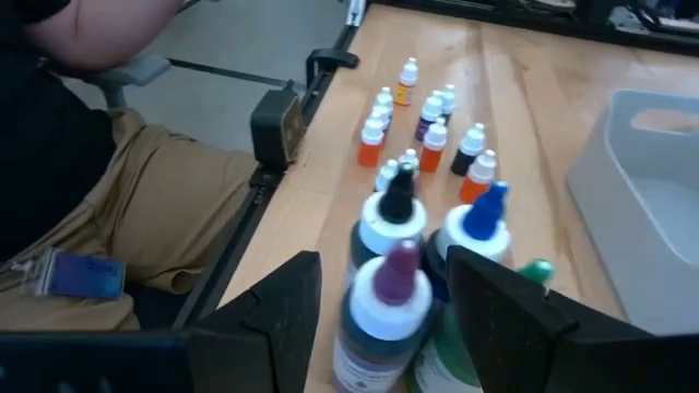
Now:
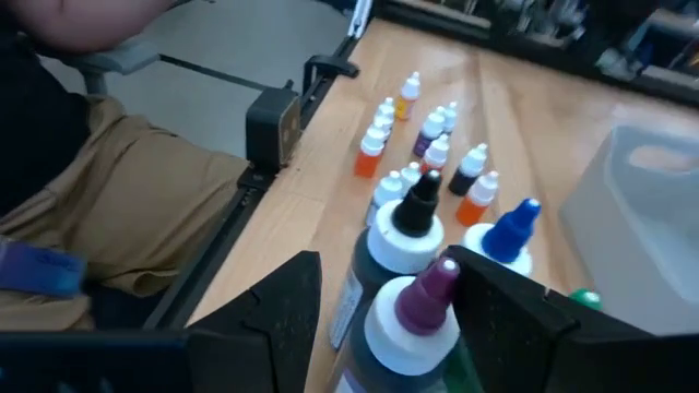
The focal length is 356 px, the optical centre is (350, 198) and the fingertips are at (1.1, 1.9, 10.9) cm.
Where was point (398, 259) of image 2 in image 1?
[384, 245]
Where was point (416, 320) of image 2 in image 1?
[388, 293]
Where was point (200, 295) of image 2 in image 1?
[221, 292]
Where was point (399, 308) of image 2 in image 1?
[374, 284]
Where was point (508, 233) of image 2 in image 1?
[483, 213]
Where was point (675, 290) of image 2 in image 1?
[674, 253]
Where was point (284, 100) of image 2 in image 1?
[284, 102]
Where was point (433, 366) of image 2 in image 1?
[409, 332]
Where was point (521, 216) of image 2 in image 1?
[492, 197]
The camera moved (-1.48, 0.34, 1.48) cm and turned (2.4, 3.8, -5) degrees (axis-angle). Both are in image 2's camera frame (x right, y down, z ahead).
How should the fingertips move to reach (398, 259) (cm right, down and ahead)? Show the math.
In image 1: (384, 245)
Lens distortion: small
Corrected for the turn = (384, 245) rotated by (-2.4, -3.8, 5) degrees = (356, 262)
Disparity in x = 356 − 398 = -42 px
Pixels from centre = 356 − 350 = 6 px
Depth = (focal length × move right − pixels from centre × move ahead) / disparity = (356 × (-1.48) − 6 × 1.48) / (-42) = (-526.88 − 8.88) / (-42) = -535.76 / (-42) = 12.8 cm
Right of the camera = (x − centre x) × depth / focal length = (398 − 350) × 12.8 / 356 = 1.7 cm
Down from the camera = (y − centre y) × depth / focal length = (259 − 198) × 12.8 / 356 = 2.2 cm
From the fingertips = (right, down, depth) − fingertips = (1.7, 2.2, 12.8) − (1.1, 1.9, 10.9) = (0.6, 0.3, 1.9) cm
Would closing now pinch that exact spot? no
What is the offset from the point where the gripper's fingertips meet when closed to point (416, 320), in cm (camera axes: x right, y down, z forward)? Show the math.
In image 1: (388, 293)
Lens distortion: small
Corrected for the turn = (388, 293) rotated by (-2.4, -3.8, 5) degrees = (355, 311)
Disparity in x = 355 − 416 = -61 px
Pixels from centre = 355 − 350 = 5 px
Depth = (focal length × move right − pixels from centre × move ahead) / disparity = (356 × (-1.48) − 5 × 1.48) / (-61) = (-526.88 − 7.4) / (-61) = -534.28 / (-61) = 8.8 cm
Right of the camera = (x − centre x) × depth / focal length = (416 − 350) × 8.8 / 356 = 1.6 cm
Down from the camera = (y − centre y) × depth / focal length = (320 − 198) × 8.8 / 356 = 3.0 cm
From the fingertips = (right, down, depth) − fingertips = (1.6, 3.0, 8.8) − (1.1, 1.9, 10.9) = (0.5, 1.1, -2.1) cm
Would closing now pinch that exact spot? yes
